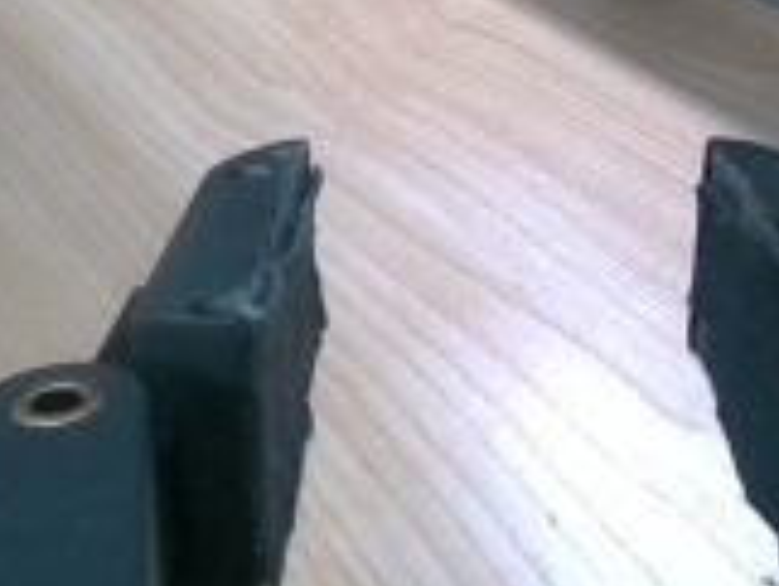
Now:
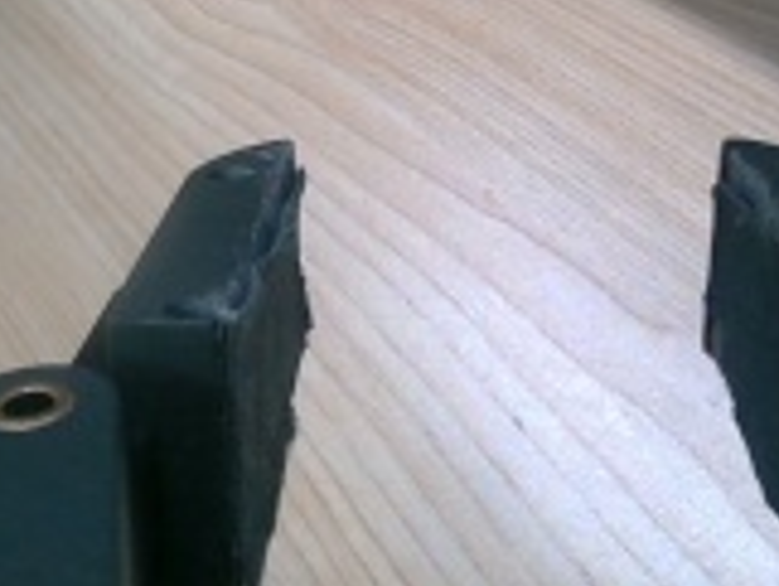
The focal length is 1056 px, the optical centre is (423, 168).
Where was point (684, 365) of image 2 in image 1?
[713, 464]
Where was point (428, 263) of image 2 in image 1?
[460, 356]
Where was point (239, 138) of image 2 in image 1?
hidden
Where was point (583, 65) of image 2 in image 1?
[608, 159]
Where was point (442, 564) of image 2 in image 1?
out of view
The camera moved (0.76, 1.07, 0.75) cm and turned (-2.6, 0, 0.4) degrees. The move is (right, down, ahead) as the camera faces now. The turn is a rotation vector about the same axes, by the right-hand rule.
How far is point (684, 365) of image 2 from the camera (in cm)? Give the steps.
Match in image 1: (713, 464)
Lens distortion: small
With the camera's turn undone = (713, 464) rotated by (2.6, 0, -0.4) degrees = (712, 411)
Parallax in y = 411 - 365 = 46 px
Pixels from centre = 411 - 168 = 243 px
Depth = (focal length · move down - pixels from centre · move ahead) / parallax = (1056 · 1.07 - 243 · 0.75) / 46 = (1129.92 - 182.25) / 46 = 947.67 / 46 = 20.6 cm
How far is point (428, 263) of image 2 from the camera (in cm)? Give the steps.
Match in image 1: (460, 356)
Lens distortion: small
With the camera's turn undone = (460, 356) rotated by (2.6, 0, -0.4) degrees = (461, 307)
Parallax in y = 307 - 263 = 44 px
Pixels from centre = 307 - 168 = 139 px
Depth = (focal length · move down - pixels from centre · move ahead) / parallax = (1056 · 1.07 - 139 · 0.75) / 44 = (1129.92 - 104.25) / 44 = 1025.67 / 44 = 23.3 cm
